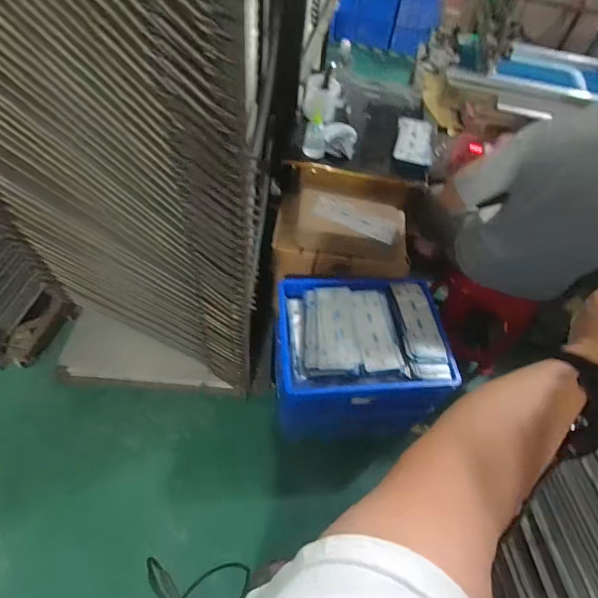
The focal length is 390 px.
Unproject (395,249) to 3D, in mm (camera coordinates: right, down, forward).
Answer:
(306, -156, 1231)

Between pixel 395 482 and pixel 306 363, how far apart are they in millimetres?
854

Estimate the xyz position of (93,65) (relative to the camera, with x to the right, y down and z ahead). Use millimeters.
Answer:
(-279, -317, 526)

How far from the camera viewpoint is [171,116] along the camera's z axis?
56.9 centimetres

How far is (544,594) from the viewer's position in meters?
0.538

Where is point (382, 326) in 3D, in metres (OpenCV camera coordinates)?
(0.255, 0.084, 1.177)

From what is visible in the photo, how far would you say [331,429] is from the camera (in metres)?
1.214

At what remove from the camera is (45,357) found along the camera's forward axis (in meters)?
1.435

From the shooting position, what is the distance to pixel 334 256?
1.245m

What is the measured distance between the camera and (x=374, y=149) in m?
1.535

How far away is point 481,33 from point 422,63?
0.399 metres

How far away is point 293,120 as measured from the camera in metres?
1.398

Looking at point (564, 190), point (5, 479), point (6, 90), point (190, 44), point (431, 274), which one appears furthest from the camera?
point (431, 274)

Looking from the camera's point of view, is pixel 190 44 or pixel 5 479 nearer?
pixel 190 44

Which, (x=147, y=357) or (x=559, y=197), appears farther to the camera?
(x=147, y=357)

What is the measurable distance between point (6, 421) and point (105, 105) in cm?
128.7

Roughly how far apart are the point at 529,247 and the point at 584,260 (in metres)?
0.170

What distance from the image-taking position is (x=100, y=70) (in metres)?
0.532

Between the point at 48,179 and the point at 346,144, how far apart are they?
34.49 inches

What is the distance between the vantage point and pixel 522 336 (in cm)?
137.3

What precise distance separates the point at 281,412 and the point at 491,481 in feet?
3.419

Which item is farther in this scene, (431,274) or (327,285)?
(431,274)

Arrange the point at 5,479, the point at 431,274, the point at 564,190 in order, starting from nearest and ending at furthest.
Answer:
the point at 564,190
the point at 5,479
the point at 431,274
